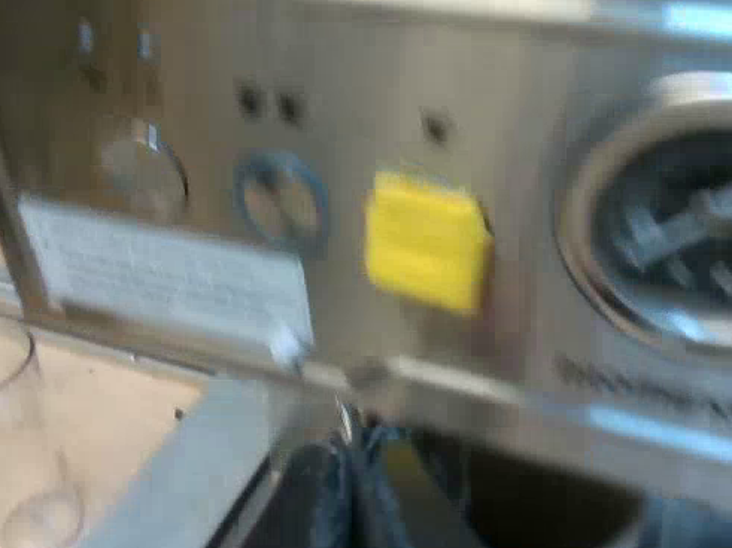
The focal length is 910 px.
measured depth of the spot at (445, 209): 15.5 centimetres.
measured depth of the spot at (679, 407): 16.2 centimetres.
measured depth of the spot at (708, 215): 14.1 centimetres.
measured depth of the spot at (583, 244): 15.1 centimetres.
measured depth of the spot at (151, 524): 39.3 centimetres.
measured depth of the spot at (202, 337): 19.7 centimetres.
